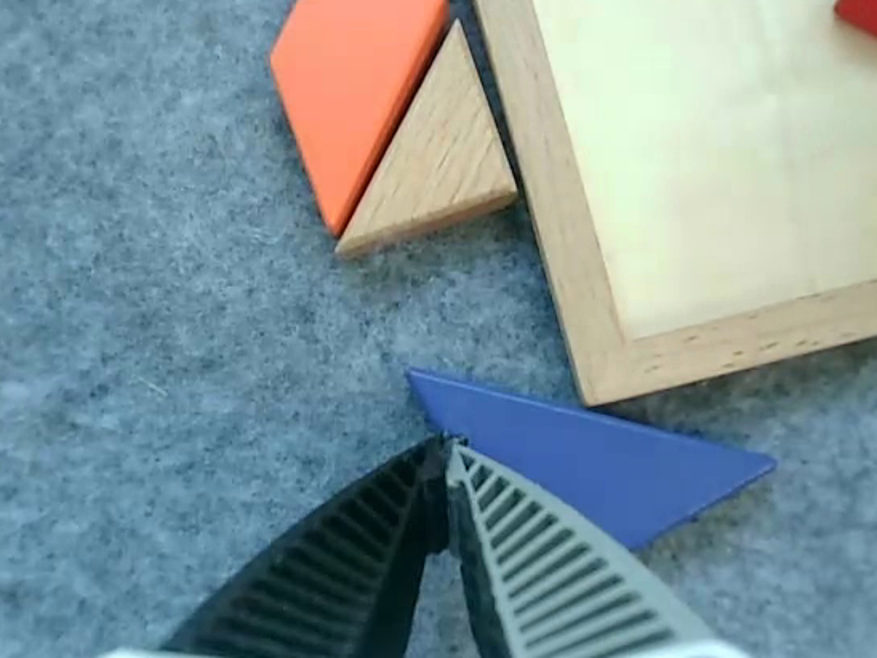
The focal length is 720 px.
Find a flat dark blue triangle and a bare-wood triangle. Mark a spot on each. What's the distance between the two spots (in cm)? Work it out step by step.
Flat dark blue triangle: pixel (604, 463), depth: about 12.1 cm
Bare-wood triangle: pixel (436, 157), depth: about 12.8 cm
Offset across the image: about 6.0 cm
Depth offset = 12.8 - 12.1 = 0.7 cm
Straight-line distance = sqrt(offset across the image^2 + depth offset^2) = sqrt(6.0^2 + 0.7^2) = 6.0 cm
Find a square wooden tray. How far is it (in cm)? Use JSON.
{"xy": [565, 207], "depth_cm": 12.6}
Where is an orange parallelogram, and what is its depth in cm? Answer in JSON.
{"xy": [362, 77], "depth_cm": 12.9}
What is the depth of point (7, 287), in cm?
13.8
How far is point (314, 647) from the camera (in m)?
0.082
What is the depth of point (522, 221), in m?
0.134
